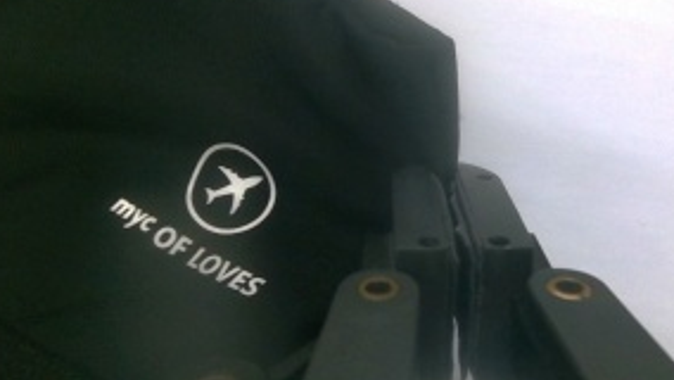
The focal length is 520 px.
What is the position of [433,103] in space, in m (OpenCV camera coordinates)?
(0.027, -0.024, 0.143)

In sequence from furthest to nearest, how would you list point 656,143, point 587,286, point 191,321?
point 656,143 > point 191,321 > point 587,286

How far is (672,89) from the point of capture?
169 mm

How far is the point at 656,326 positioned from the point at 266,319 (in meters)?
0.099

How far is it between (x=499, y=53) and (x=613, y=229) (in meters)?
0.083

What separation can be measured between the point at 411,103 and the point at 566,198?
2.20 inches

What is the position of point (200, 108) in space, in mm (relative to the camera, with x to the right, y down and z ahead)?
(-43, -27, 171)

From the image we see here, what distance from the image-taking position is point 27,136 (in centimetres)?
18.5

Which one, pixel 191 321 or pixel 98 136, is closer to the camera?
pixel 191 321

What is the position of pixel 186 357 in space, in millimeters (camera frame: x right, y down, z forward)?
(-34, 38, 123)

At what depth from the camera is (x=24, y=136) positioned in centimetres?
18.5

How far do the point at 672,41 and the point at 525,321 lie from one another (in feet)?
0.564

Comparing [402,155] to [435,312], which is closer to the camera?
[435,312]

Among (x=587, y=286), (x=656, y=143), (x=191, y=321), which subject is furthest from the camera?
(x=656, y=143)

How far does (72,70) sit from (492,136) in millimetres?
145

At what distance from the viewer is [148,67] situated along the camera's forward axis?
181mm

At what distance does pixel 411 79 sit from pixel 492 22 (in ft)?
0.254

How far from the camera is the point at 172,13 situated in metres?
0.186

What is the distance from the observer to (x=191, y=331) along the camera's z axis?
0.420 feet

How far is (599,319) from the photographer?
59mm

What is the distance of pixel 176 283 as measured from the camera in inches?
5.49

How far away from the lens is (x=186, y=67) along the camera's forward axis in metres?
0.178

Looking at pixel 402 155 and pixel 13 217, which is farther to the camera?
pixel 13 217
